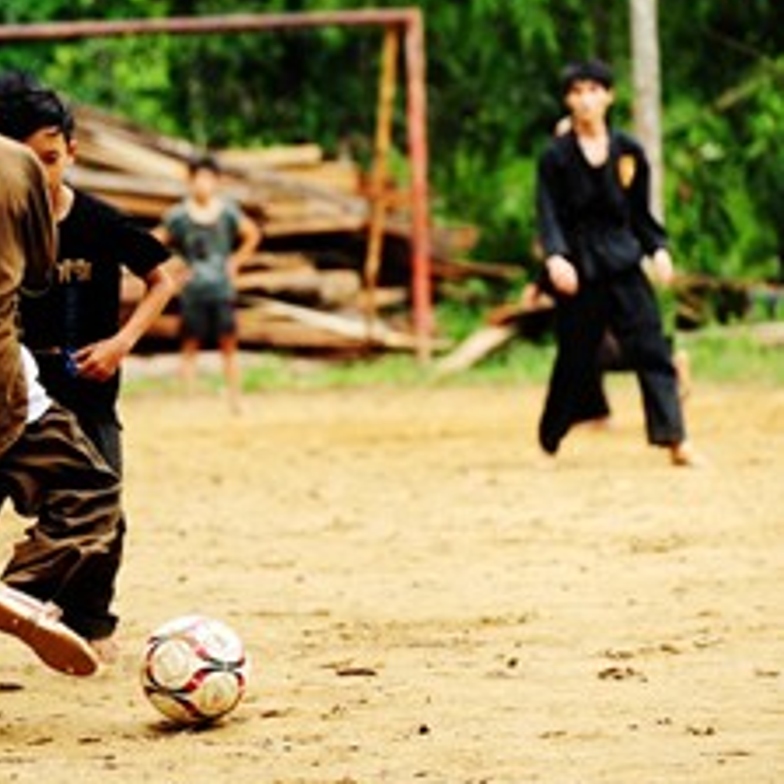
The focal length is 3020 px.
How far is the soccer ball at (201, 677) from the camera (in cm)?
748.8
